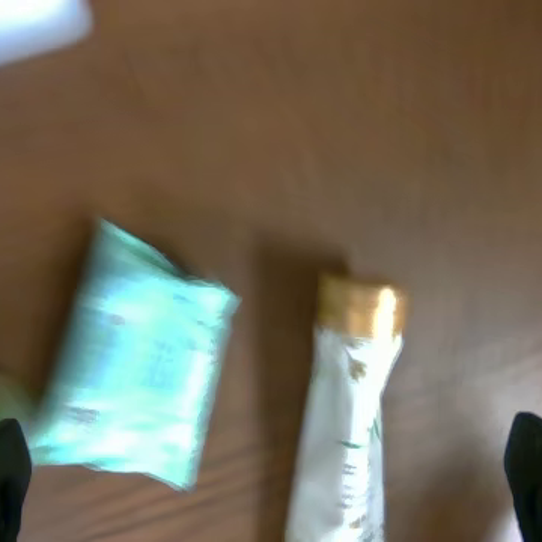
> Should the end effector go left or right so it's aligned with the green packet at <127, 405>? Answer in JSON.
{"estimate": "left"}
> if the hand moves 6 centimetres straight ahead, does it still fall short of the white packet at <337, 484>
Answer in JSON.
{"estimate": true}
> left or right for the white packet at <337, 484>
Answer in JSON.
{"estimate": "right"}
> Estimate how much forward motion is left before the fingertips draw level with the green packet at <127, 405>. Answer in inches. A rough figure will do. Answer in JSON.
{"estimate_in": 5}
